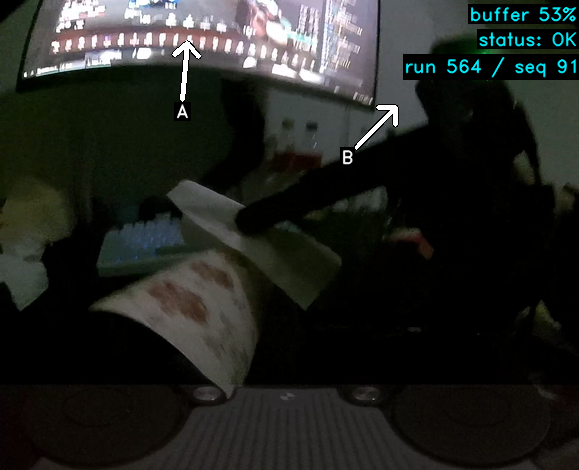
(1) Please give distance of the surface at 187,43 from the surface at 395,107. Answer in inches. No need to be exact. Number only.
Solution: 37
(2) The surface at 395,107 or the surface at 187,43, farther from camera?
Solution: surface at 395,107
